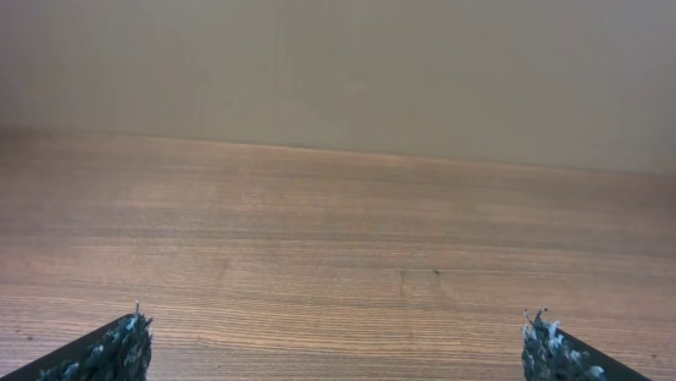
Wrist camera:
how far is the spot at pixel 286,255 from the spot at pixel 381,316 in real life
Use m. 0.114 m
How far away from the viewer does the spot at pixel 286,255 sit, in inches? 15.3 in
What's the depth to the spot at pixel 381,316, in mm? 330 mm
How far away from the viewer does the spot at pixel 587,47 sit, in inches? 22.0 in
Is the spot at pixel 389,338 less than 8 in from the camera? no
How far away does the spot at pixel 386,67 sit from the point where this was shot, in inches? 22.6 in
